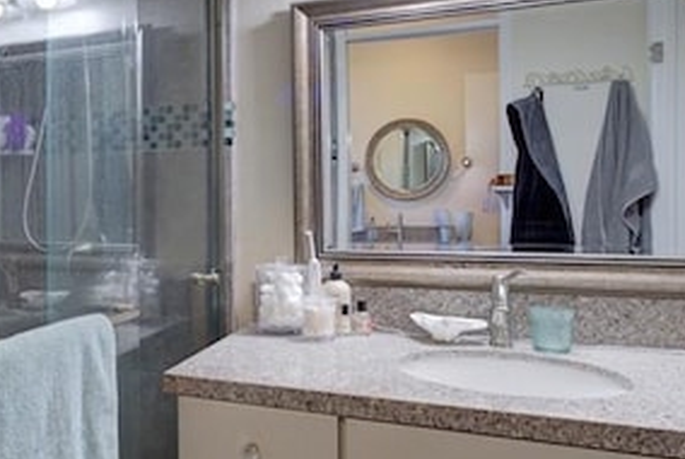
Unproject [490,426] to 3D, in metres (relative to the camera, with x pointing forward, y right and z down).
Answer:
(1.12, 0.23, 0.32)

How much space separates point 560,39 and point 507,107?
0.63 feet

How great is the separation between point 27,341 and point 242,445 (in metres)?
0.47

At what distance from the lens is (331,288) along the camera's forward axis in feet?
5.31

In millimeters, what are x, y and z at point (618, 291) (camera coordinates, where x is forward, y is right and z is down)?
(1605, 595, 136)

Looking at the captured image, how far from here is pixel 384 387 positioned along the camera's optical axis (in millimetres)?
1203

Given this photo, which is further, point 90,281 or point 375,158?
point 375,158

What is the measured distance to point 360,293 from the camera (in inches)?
67.4

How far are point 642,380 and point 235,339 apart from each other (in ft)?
2.77

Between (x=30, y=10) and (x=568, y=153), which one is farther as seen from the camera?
(x=568, y=153)

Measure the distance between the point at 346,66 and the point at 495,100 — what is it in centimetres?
38

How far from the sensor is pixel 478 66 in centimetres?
165

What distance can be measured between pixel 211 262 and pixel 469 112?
782mm

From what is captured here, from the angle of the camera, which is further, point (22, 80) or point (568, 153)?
point (568, 153)

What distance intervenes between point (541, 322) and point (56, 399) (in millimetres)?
1080

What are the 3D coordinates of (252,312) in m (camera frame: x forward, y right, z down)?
(1.78, -0.27, 0.24)

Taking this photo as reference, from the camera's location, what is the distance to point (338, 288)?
5.31 ft

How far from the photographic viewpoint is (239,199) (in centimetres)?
178

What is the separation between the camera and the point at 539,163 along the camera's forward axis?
5.35ft

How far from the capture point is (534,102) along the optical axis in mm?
1625

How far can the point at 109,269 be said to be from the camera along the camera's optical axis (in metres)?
1.28
